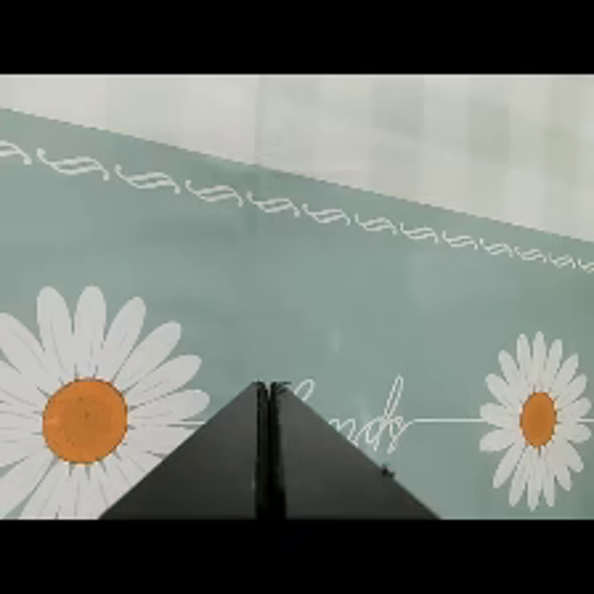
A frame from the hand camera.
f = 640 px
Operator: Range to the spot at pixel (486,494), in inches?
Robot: 16.1in
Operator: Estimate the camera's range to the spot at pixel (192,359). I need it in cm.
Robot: 30.7cm
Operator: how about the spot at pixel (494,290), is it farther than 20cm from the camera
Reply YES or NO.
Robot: YES
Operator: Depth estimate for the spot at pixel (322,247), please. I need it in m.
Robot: 0.346m
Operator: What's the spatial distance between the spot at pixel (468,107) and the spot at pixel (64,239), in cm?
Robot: 26.0cm
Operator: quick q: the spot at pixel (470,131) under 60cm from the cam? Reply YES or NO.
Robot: YES
